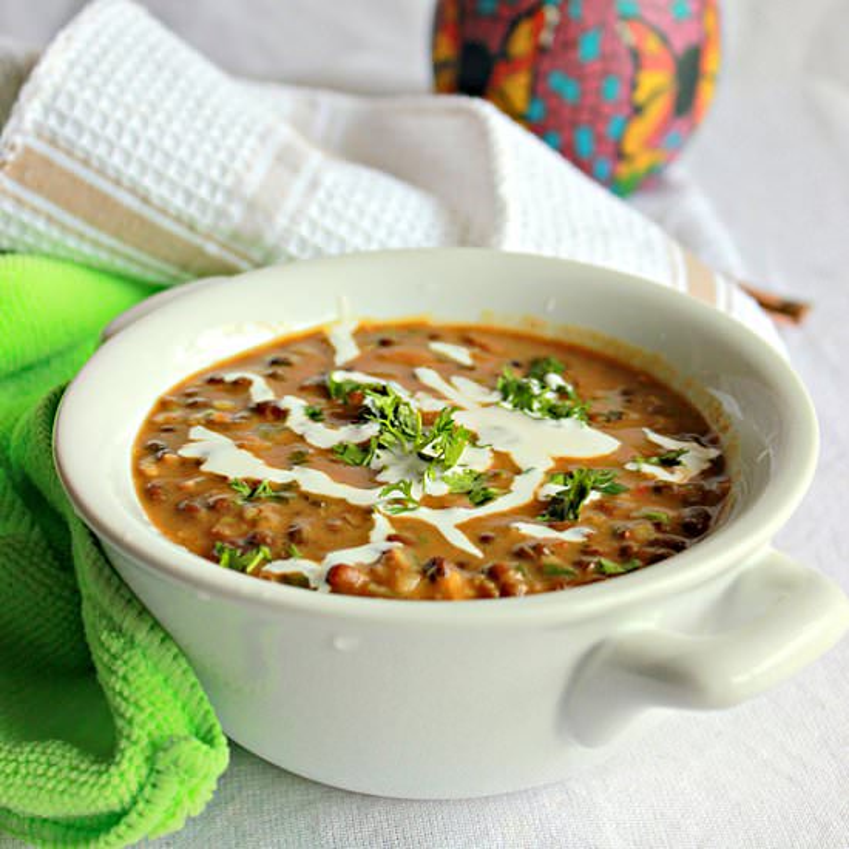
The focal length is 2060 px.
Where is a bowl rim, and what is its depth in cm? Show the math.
Pixel: (468, 613)
Opposite edges: (67, 490), (814, 471)
Span in the image = √((814 − 67)² + (490 − 471)²) = 747 px
True span ≈ 14.0 cm
Depth = focal length × true span ÷ span in the image = 2060 × 14.0 ÷ 747 = 38.6 cm
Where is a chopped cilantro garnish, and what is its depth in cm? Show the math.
Pixel: (403, 429)
Opposite edges: (331, 392), (463, 448)
Span in the image = √((463 − 331)² + (448 − 392)²) = 143 px
True span ≈ 3.1 cm
Depth = focal length × true span ÷ span in the image = 2060 × 3.1 ÷ 143 = 44.7 cm
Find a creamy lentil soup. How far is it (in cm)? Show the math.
Pixel: (429, 462)
Opposite edges: (133, 457), (726, 476)
Span in the image = √((726 − 133)² + (476 − 457)²) = 593 px
True span ≈ 12.7 cm
Depth = focal length × true span ÷ span in the image = 2060 × 12.7 ÷ 593 = 44.1 cm
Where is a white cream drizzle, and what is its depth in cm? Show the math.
Pixel: (392, 466)
Opposite edges: (179, 451), (618, 445)
Span in the image = √((618 − 179)² + (451 − 445)²) = 439 px
True span ≈ 9.6 cm
Depth = focal length × true span ÷ span in the image = 2060 × 9.6 ÷ 439 = 45.0 cm
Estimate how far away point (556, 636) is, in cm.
37.7
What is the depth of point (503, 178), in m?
0.585
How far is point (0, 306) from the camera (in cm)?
51.5
